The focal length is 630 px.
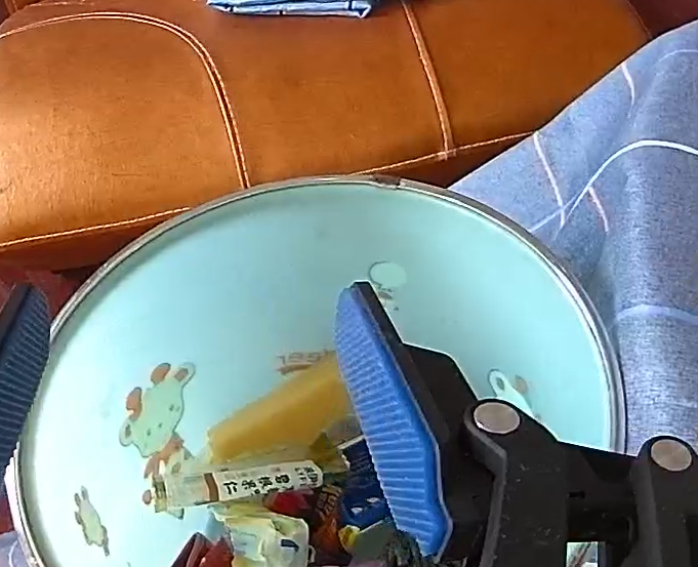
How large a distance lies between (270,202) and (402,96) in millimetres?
500

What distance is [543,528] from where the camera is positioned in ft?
0.23

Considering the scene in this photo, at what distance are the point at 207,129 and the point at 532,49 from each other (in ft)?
1.40

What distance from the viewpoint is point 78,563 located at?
197 millimetres

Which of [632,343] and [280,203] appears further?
[280,203]

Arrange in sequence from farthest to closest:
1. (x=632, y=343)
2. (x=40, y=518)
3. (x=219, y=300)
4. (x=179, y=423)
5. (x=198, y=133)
(x=198, y=133) → (x=179, y=423) → (x=219, y=300) → (x=632, y=343) → (x=40, y=518)

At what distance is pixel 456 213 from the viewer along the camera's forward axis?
0.887 ft

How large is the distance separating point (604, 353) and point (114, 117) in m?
0.65

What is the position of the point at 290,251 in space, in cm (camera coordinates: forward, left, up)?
(30.1, 2.8, 1.5)

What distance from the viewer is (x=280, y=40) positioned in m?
0.75

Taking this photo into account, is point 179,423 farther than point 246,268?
Yes

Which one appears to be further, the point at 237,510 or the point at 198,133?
the point at 198,133

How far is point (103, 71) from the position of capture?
2.382 ft

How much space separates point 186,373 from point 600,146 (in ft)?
0.95

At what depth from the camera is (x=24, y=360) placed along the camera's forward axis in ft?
0.32

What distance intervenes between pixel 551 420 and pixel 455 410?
0.575 ft

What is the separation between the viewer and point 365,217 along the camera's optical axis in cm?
29.0

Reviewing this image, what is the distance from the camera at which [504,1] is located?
2.549 ft

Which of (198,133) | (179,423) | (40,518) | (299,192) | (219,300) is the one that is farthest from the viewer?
(198,133)

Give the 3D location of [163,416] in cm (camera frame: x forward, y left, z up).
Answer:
(32.1, 9.4, -7.3)

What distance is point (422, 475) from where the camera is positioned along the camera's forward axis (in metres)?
0.08

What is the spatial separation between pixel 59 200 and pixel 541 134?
539 millimetres

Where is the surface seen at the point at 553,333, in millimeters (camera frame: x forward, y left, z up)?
(247, -83, -23)
